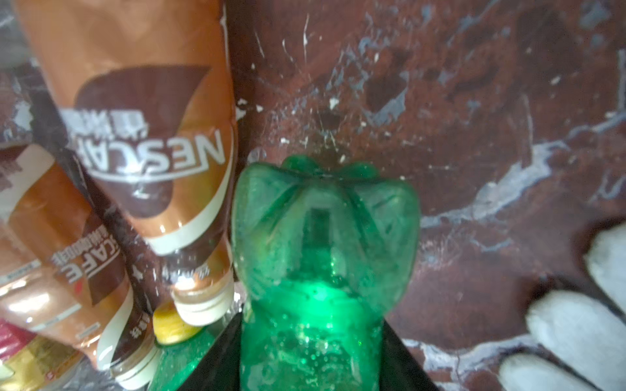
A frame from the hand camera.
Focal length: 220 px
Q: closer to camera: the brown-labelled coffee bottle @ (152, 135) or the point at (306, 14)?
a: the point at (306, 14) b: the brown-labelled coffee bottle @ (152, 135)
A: b
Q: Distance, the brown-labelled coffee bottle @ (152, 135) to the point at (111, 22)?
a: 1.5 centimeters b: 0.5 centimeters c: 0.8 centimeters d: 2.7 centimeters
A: d
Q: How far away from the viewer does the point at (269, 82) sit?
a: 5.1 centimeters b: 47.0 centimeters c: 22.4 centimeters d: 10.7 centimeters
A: d
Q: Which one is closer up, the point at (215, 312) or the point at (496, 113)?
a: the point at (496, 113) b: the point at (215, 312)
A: a
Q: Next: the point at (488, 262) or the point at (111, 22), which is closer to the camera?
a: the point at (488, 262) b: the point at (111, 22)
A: b
